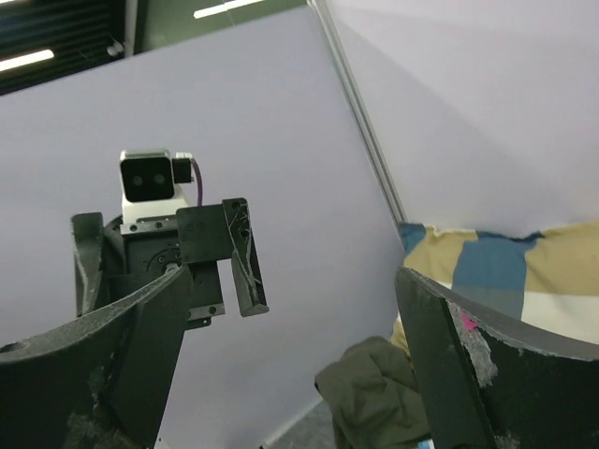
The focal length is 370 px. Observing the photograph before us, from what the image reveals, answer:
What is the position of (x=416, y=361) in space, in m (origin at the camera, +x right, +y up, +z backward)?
(0.041, -0.047, -0.125)

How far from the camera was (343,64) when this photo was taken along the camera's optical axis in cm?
97.2

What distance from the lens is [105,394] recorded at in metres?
0.083

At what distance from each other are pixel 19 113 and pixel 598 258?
106.5 cm

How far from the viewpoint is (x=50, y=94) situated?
2.383ft

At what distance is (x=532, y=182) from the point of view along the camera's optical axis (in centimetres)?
71.8

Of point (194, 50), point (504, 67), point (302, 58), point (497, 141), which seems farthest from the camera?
point (302, 58)

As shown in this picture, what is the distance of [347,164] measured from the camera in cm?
101.6

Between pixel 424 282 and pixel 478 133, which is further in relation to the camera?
pixel 478 133

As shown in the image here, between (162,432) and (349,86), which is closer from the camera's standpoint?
(162,432)

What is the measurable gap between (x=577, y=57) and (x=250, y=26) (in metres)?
0.676

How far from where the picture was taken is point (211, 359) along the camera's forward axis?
880mm

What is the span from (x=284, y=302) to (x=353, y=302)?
21.3 centimetres

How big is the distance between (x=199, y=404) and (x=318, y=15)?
3.354 feet

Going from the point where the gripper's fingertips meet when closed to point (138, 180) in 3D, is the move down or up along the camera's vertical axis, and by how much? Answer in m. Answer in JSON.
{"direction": "up", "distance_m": 0.059}

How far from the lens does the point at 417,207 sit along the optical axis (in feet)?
3.332

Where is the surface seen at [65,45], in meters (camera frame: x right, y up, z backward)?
(-1.824, 1.417, -2.844)

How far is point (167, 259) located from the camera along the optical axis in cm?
30.1

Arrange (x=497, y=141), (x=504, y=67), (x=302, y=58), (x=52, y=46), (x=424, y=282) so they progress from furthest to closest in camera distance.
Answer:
(x=52, y=46) > (x=302, y=58) > (x=497, y=141) > (x=504, y=67) > (x=424, y=282)

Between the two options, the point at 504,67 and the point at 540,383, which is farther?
the point at 504,67

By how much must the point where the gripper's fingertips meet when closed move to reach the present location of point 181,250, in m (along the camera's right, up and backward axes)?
(-0.092, 0.001, -0.146)

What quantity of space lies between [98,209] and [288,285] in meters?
0.481

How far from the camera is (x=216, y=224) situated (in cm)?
30.8

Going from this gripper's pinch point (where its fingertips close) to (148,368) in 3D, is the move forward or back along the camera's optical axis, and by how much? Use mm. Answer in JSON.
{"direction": "back", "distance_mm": 42}

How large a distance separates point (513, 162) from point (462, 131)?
0.407ft

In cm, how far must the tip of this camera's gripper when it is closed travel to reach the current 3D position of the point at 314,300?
86.5

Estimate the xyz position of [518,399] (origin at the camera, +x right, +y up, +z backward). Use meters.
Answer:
(0.042, -0.033, -0.068)
